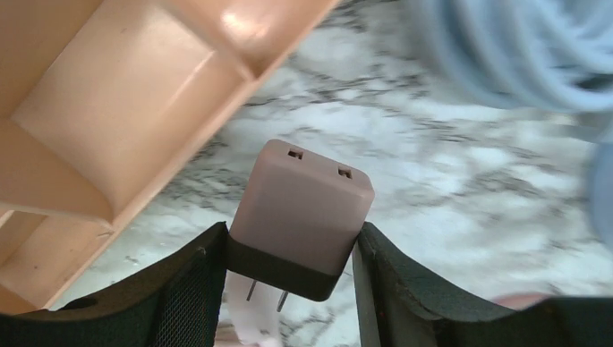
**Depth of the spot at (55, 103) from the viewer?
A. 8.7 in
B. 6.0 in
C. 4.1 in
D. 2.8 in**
B. 6.0 in

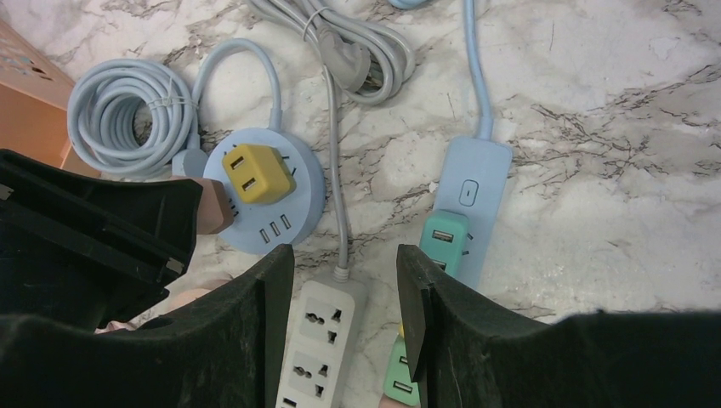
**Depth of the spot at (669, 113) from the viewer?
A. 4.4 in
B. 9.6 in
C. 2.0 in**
B. 9.6 in

